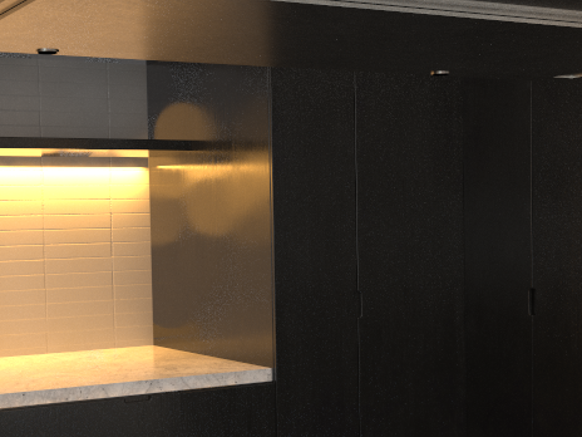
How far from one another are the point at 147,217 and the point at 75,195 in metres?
0.35

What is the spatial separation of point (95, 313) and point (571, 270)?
196cm

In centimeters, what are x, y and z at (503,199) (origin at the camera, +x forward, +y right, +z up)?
(429, 80, 7)

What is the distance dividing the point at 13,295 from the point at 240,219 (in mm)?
1048

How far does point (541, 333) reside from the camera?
413 centimetres

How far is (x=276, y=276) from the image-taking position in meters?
4.00

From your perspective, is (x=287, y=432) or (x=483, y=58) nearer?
(x=483, y=58)

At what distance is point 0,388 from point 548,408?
1.97m

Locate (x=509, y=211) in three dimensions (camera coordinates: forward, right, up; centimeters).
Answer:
(427, 82, 2)

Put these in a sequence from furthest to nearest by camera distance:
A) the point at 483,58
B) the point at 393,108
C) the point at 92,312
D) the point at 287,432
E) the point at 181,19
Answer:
the point at 92,312 → the point at 393,108 → the point at 287,432 → the point at 483,58 → the point at 181,19

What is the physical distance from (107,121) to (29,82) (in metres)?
0.37

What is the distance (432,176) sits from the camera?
439 cm

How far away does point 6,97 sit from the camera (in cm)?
450

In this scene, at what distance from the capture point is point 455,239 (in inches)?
175

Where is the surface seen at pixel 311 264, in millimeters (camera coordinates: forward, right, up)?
(4082, 74, -168)

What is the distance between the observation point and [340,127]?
416 cm

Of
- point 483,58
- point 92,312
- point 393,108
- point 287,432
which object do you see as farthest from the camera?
point 92,312

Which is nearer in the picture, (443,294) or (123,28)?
(123,28)

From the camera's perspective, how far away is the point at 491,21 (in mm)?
1294

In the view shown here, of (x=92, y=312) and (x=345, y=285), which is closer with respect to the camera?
(x=345, y=285)

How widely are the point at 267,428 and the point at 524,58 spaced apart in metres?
2.60

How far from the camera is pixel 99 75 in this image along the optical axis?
4729mm

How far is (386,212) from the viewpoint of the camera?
4.27 meters
